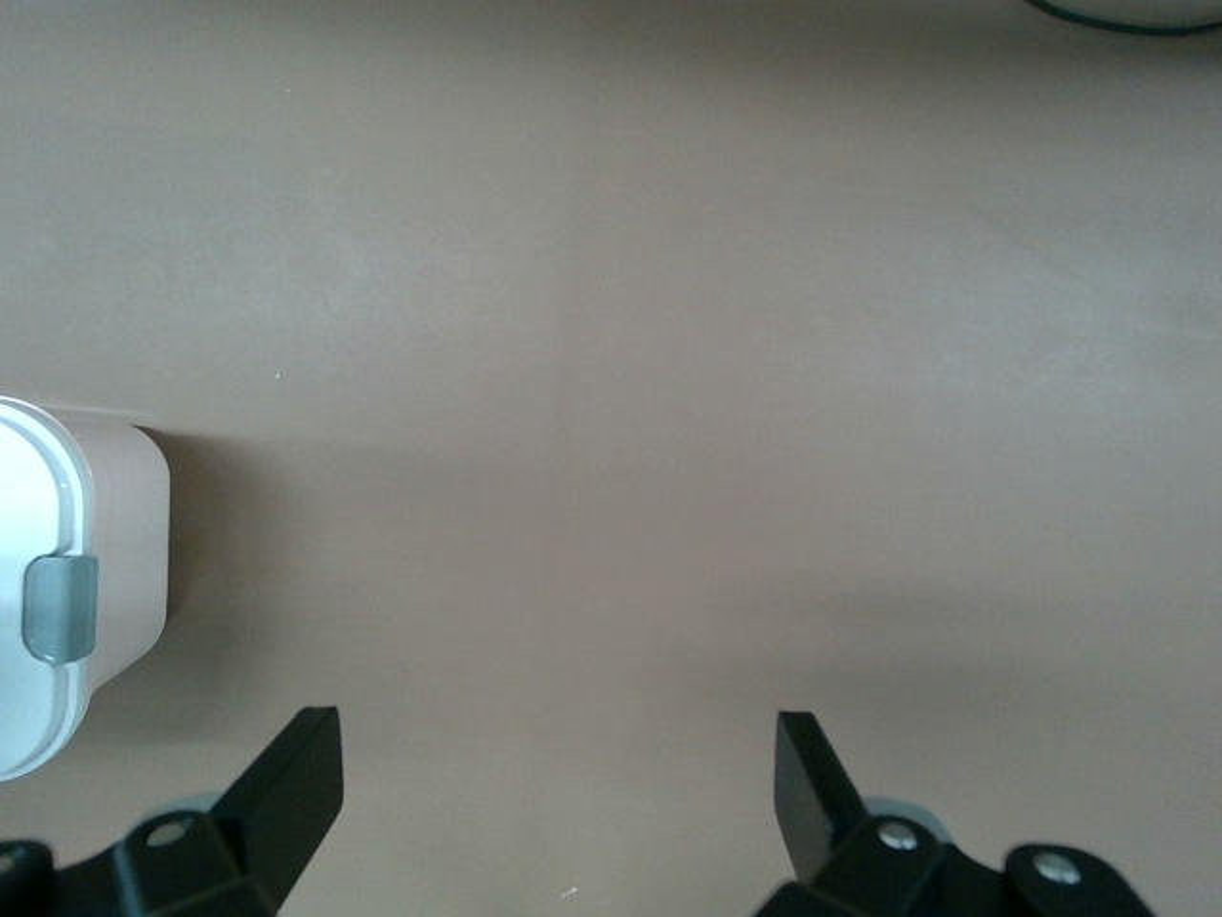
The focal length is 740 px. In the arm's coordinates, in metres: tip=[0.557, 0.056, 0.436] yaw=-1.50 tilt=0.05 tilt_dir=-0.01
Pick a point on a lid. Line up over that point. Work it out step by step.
Lid: pixel (48, 572)
Where the gripper would land: (595, 502)
Error right in the picture: about -0.328 m
Error up in the picture: about -0.020 m
Picture right, in the arm's axes = (cos(yaw), sin(yaw)) = (cos(-1.50), sin(-1.50)) = (0.071, -0.997)
Picture up, in the arm's axes = (-sin(yaw), cos(yaw)) = (0.997, 0.071)
Move = error right * picture right + error up * picture up = -0.328 * (0.071, -0.997) + (-0.020) * (0.997, 0.071) = (-0.043, 0.326) m
New position = tip + move = (0.557, 0.056) + (-0.043, 0.326) = (0.514, 0.382) m
Length of the move = sqrt((-0.043)^2 + 0.326^2) = 0.329 m
Lined up before the move (within 0.02 m)? 0.329 >= 0.02, so no
